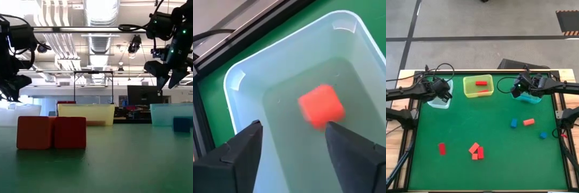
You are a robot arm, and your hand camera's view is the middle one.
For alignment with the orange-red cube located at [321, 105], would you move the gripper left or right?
right
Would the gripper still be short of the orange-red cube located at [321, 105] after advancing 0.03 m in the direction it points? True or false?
True
